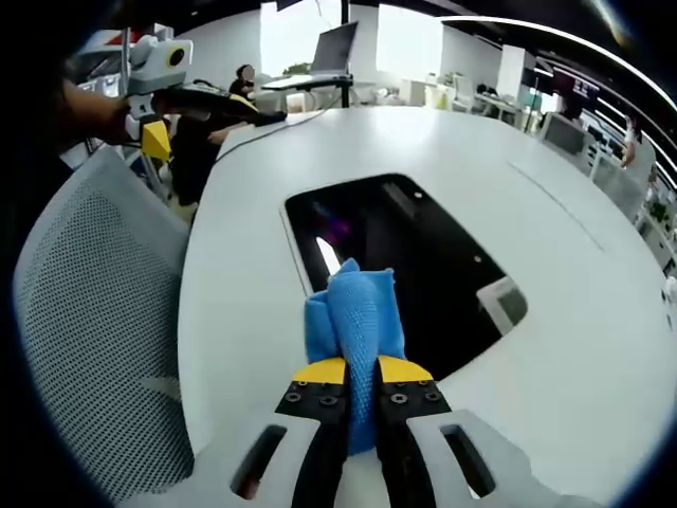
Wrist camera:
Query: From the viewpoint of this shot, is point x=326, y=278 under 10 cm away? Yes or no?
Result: No
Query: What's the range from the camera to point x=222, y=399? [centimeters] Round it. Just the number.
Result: 11
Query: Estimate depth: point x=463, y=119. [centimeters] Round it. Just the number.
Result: 62
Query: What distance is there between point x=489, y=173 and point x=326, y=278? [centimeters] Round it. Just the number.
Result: 34
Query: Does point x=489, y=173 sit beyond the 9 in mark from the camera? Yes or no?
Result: Yes
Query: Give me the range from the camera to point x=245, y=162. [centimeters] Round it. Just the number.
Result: 33
